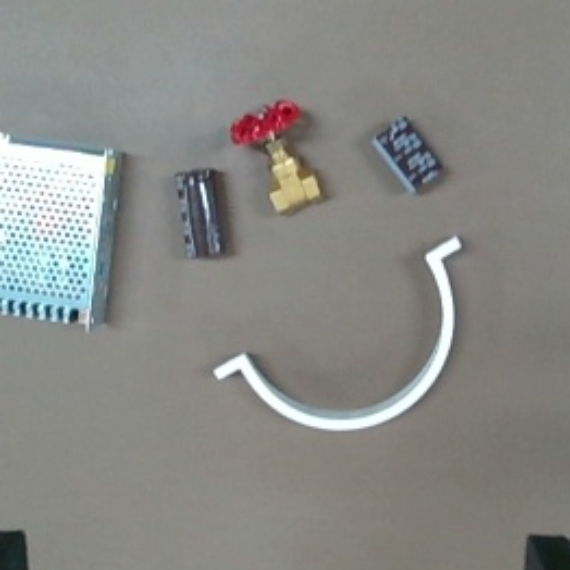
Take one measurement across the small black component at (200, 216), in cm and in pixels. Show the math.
Physical size ≈ 6.2 cm
Edges: (196, 171), (205, 257)
Size in pixels = √((205 - 196)² + (257 - 171)²) = 86 px
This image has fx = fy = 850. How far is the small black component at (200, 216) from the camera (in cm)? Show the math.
Depth = focal length × physical size / size in pixels = 850 × 6.2 / 86 = 61.3 cm
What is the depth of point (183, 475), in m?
0.64
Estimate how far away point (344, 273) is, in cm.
62.0
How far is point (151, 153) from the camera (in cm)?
62.2
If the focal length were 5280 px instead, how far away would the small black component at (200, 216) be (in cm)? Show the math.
Depth = focal length × physical size / size in pixels = 5280 × 6.2 / 86 = 380.7 cm
